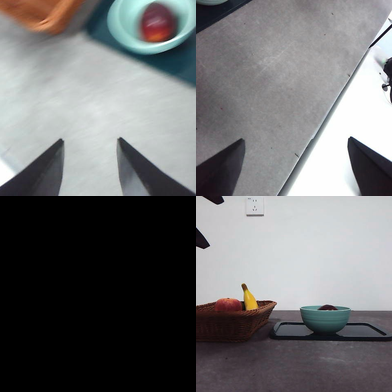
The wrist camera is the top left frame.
What's the fingertip-to-target distance if the target is the bowl at (x=128, y=17)? Roughly is fine. 298mm.
